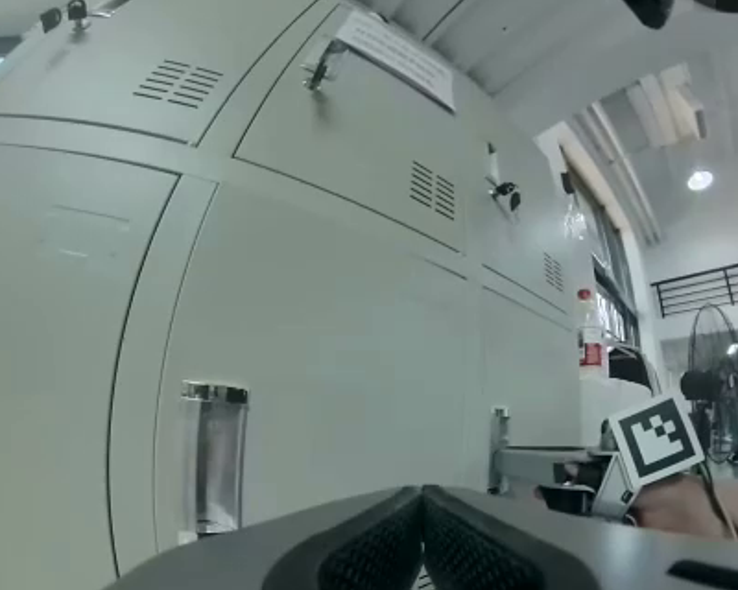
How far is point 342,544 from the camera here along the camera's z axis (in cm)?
5.6

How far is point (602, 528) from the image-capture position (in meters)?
0.043

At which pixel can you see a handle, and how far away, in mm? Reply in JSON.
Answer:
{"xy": [213, 458], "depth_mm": 152}

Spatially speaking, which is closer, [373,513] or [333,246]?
[373,513]

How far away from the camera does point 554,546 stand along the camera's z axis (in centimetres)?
4.2

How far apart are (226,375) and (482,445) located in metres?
0.257

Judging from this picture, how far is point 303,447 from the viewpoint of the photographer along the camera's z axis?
0.591ft

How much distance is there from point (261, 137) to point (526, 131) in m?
1.611

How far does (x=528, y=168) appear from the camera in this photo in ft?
1.715

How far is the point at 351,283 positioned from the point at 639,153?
571.8 centimetres

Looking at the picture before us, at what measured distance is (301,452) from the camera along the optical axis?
0.178m

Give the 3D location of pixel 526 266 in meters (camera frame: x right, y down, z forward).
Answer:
(0.245, -0.054, 0.401)

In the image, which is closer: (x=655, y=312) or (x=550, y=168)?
(x=550, y=168)

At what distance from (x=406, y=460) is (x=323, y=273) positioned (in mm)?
174

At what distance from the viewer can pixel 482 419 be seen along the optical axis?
10.43 inches

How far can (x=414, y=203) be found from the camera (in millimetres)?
311

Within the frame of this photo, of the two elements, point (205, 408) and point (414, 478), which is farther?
point (414, 478)

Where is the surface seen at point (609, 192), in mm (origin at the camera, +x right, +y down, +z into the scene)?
(3863, -1947, 3625)
